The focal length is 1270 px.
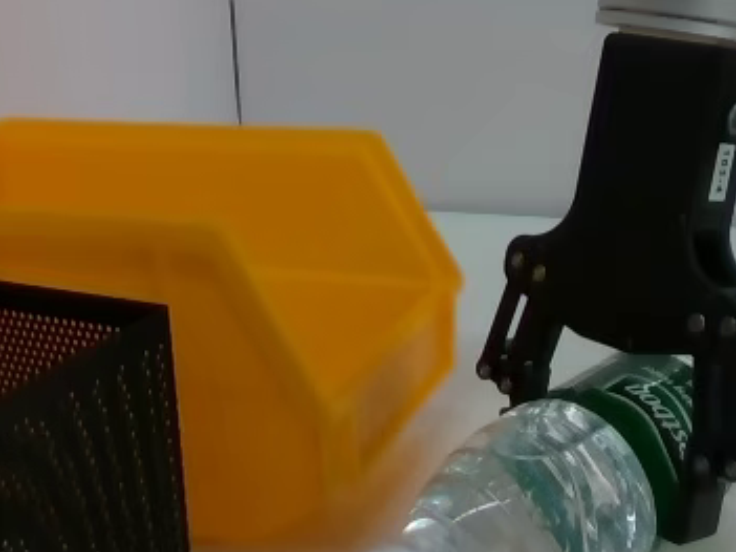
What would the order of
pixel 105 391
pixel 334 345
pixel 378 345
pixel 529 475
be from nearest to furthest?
1. pixel 105 391
2. pixel 529 475
3. pixel 378 345
4. pixel 334 345

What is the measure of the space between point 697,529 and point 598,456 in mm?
45

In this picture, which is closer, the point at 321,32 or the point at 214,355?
the point at 214,355

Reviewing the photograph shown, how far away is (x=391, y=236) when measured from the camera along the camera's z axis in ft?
1.672

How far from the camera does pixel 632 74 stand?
1.249 feet

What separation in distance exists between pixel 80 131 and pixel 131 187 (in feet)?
0.112

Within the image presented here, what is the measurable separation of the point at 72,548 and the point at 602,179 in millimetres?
189

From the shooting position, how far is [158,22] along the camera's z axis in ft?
2.546

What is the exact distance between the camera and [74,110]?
0.700 meters

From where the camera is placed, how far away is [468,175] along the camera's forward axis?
844mm

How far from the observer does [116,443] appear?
332 millimetres

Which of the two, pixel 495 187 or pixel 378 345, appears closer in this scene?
pixel 378 345

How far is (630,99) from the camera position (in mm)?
383

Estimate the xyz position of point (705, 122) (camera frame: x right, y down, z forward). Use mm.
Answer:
(98, -45, 370)

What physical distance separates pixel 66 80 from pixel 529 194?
1.017 feet

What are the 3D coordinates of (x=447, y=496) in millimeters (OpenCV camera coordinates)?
(22, 62, 365)

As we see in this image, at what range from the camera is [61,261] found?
413 mm

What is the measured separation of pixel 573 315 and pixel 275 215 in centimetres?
16.0

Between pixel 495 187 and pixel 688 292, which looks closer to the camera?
pixel 688 292

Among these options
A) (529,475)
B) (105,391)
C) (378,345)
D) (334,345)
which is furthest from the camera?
(334,345)

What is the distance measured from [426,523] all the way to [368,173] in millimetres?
185

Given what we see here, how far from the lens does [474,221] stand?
820 mm

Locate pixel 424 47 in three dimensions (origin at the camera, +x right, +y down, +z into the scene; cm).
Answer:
(3.7, -15.0, 82.7)
